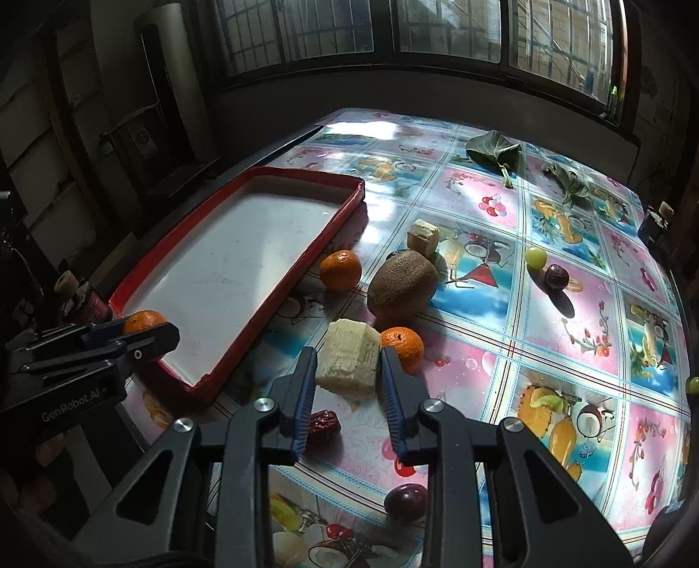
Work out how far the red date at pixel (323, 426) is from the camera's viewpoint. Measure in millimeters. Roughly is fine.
About 148 millimetres.
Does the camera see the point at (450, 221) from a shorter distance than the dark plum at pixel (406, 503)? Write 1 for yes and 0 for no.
0
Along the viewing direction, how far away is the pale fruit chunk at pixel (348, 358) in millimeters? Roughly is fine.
About 108 millimetres.
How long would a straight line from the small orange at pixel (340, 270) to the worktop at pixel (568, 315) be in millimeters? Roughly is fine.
About 222 millimetres.
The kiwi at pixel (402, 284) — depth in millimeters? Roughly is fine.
About 190 millimetres.
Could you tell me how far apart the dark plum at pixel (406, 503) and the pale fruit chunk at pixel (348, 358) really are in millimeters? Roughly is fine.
About 93 millimetres.
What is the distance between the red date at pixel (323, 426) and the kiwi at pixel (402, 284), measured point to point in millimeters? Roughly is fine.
About 110 millimetres.
